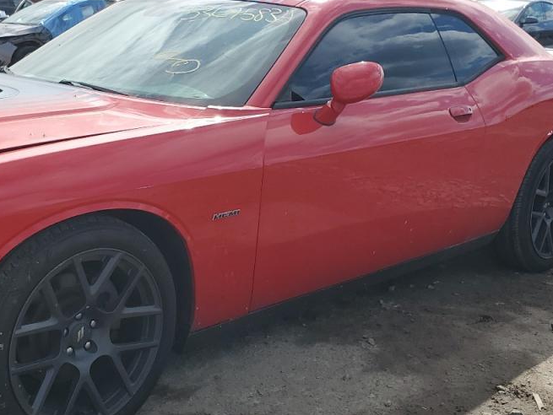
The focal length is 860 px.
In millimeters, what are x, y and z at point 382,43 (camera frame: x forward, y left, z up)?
(3746, -453, 706)

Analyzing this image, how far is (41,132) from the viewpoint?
2683 millimetres

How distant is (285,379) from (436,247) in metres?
1.09

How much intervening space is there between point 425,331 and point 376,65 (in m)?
1.41

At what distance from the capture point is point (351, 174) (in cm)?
341

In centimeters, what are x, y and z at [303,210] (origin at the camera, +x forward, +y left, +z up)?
(326, -10, -1)

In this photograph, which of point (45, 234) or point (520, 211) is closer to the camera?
point (45, 234)

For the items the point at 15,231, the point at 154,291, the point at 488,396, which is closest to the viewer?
the point at 15,231

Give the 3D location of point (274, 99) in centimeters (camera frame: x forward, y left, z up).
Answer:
(317, 1, 40)

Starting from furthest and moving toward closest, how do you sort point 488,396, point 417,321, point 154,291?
point 417,321, point 488,396, point 154,291

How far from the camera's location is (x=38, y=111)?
2.89 meters

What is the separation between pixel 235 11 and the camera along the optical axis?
11.8ft

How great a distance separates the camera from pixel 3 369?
2.47m

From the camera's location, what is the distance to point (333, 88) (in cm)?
314

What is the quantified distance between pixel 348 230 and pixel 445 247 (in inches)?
33.0

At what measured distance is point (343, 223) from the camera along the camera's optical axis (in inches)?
136

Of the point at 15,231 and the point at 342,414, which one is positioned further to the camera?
the point at 342,414

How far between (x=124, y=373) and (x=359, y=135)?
52.3 inches

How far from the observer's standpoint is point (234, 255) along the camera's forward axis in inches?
120

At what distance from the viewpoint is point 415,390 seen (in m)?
3.40

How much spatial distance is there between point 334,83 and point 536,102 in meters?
1.69

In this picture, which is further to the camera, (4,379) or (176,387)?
(176,387)

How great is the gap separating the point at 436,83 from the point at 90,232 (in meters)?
1.99
